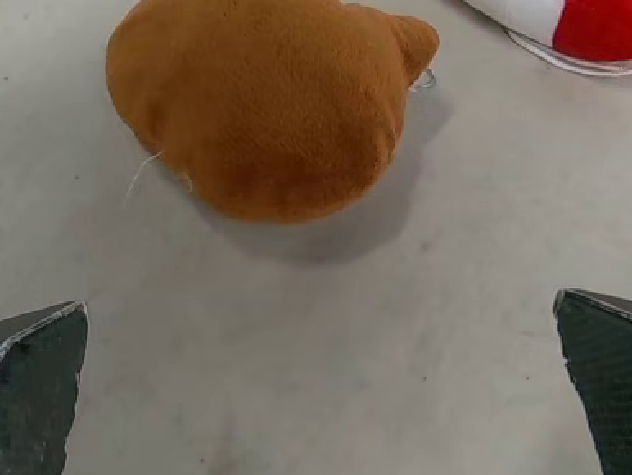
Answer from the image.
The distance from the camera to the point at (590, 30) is 23 cm.
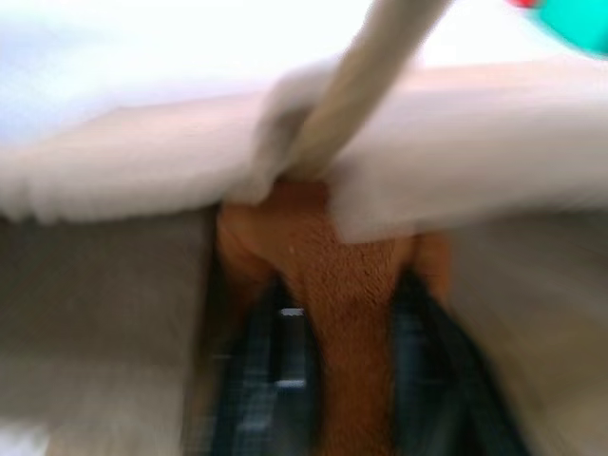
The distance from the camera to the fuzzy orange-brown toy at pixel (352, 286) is 8 cm.
